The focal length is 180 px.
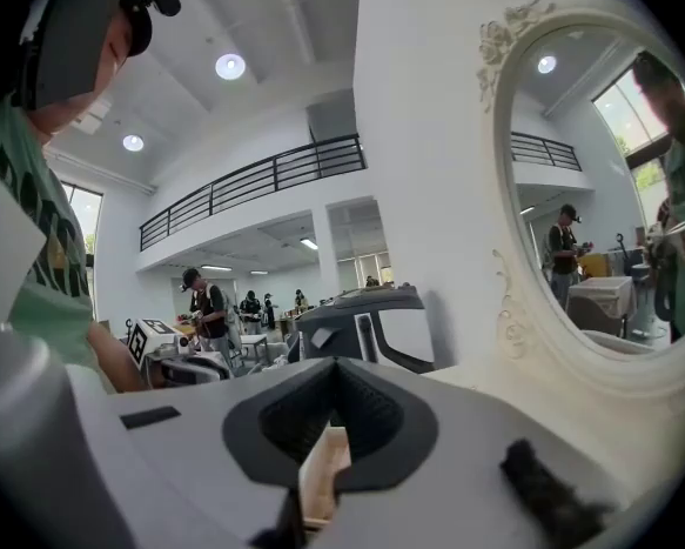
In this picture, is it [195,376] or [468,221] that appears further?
[468,221]

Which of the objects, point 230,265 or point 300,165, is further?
point 230,265

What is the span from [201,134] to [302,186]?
3521mm

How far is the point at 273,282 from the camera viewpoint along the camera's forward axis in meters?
5.36

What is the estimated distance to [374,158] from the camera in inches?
77.03

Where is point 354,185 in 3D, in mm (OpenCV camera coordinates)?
(184, -1357, 2521)

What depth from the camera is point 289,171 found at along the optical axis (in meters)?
2.85

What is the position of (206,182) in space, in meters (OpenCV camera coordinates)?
(-2.976, -2.020, 3.032)

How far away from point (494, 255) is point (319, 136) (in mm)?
4596

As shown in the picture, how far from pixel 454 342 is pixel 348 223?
3.33 m

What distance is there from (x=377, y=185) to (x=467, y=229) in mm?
1991

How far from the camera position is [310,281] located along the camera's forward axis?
17.387 ft

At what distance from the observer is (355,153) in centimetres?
265.0

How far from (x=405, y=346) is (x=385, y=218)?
1.88 m

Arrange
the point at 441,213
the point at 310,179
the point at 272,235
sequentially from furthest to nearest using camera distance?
the point at 272,235 > the point at 310,179 > the point at 441,213

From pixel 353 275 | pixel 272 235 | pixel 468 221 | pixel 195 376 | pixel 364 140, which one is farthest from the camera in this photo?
pixel 353 275

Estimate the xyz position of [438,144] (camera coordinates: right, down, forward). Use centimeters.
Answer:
(37.7, -50.5, 55.0)

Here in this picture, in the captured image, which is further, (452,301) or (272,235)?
(272,235)

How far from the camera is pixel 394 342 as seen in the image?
78.2 cm

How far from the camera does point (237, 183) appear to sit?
298.1 centimetres

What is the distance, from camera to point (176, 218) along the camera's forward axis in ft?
10.13

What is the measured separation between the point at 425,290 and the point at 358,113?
2594mm

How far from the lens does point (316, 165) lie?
2833 millimetres
